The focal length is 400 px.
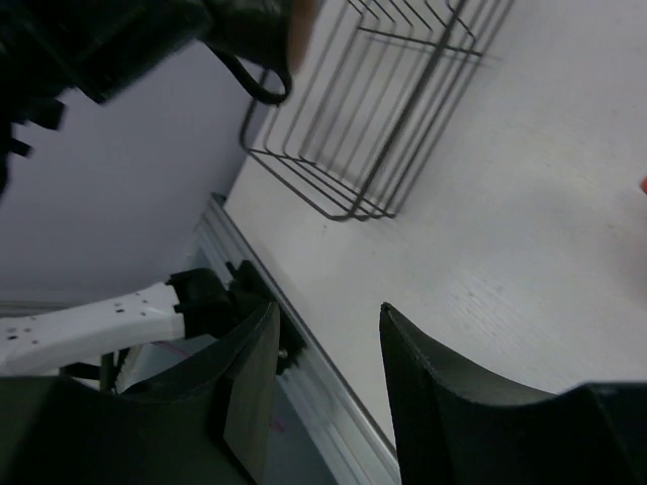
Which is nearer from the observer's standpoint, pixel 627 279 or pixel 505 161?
pixel 627 279

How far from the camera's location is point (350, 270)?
1.696ft

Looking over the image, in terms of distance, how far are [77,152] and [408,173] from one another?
51.0 cm

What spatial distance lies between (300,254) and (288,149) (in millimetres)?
179

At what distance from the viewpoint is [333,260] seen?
0.541 metres

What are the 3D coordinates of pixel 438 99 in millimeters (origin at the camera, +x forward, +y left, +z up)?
(456, -123, 172)

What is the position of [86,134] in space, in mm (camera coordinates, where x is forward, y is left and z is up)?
(603, 376, 175)

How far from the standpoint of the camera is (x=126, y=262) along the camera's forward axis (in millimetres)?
775

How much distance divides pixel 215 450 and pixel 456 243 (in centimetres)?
38.2

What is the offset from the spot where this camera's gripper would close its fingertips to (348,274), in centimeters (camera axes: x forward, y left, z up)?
(37.0, -2.3, -1.5)

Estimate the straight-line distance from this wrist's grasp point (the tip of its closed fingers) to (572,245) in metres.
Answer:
0.284

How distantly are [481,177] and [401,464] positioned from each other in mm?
357

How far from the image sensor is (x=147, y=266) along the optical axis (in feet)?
2.646

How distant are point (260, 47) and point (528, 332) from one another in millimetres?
318

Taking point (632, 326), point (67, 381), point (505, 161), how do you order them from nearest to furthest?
point (67, 381) → point (632, 326) → point (505, 161)

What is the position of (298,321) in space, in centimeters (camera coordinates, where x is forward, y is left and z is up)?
(57.0, 4.7, -10.4)

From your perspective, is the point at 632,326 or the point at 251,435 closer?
the point at 251,435

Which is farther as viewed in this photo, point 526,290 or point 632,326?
point 526,290

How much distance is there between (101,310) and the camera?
1.504 feet

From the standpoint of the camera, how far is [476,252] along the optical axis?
0.400 meters

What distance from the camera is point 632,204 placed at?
0.314 m

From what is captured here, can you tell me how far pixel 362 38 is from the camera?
1.825 feet

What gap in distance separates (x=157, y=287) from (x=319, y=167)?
0.909 feet

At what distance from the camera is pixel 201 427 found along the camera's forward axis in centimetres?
6.1

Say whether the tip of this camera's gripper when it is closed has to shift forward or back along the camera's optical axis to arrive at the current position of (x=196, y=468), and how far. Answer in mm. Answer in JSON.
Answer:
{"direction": "back", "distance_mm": 87}

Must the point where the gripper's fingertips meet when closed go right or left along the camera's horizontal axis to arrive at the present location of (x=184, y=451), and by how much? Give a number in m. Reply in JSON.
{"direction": "left", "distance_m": 0.019}

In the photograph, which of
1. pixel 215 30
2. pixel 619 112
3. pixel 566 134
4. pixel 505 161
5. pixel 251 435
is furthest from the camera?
pixel 505 161
